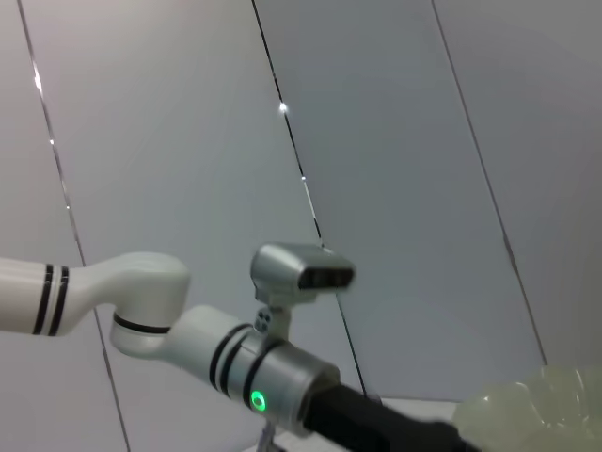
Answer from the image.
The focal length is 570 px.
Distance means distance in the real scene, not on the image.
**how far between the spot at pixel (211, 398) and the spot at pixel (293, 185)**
392 mm

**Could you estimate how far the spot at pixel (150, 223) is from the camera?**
905 mm

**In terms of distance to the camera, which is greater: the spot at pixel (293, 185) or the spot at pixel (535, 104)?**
the spot at pixel (293, 185)

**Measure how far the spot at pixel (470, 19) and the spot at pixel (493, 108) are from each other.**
108 mm

